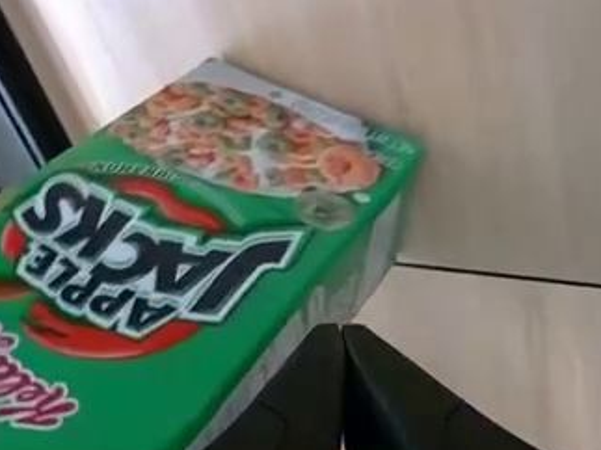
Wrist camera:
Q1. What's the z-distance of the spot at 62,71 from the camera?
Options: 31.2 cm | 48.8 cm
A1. 31.2 cm

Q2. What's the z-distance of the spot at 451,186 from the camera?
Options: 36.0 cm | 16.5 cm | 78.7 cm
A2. 16.5 cm

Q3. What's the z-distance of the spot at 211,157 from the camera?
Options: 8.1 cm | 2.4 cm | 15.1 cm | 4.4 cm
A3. 15.1 cm

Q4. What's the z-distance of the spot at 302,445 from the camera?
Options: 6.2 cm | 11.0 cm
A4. 6.2 cm

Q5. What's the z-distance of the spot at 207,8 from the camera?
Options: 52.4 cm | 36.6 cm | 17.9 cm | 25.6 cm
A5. 17.9 cm

